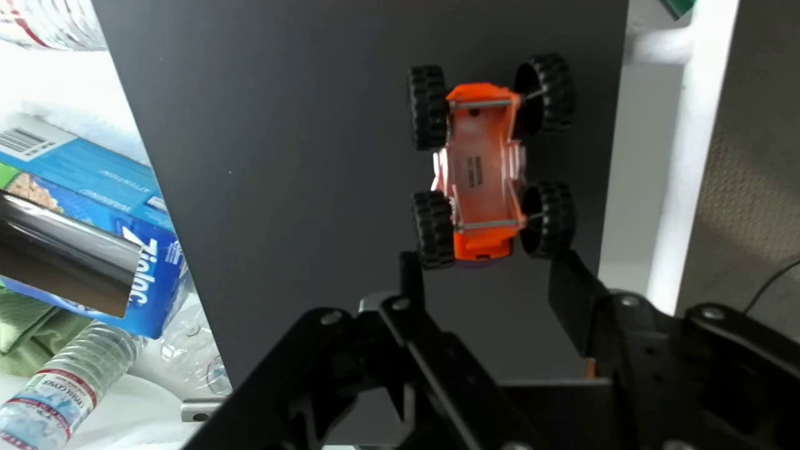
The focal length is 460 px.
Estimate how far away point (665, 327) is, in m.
0.116
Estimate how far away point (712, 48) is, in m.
0.161
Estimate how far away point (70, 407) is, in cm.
43.0
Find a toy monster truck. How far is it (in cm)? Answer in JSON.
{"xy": [479, 207], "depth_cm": 15.5}
